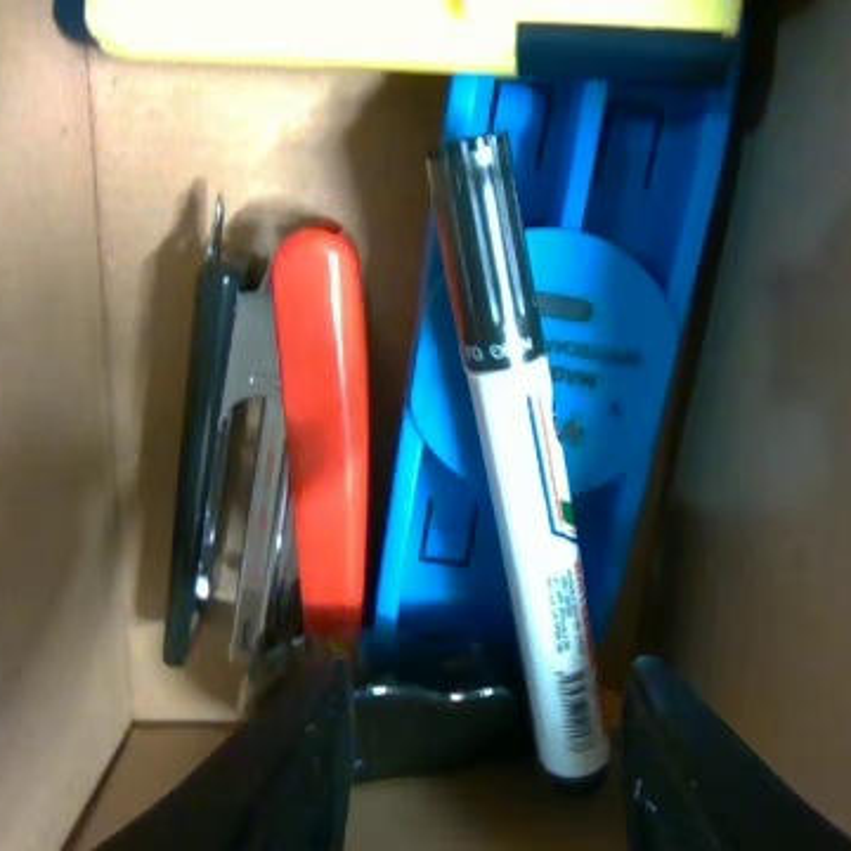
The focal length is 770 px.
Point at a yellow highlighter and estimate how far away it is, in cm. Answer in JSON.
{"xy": [660, 39], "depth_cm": 11.5}
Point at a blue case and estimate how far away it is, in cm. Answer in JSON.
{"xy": [620, 145], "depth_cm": 13.8}
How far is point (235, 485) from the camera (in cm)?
17.4
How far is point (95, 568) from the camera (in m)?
0.170
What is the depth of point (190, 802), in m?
0.060
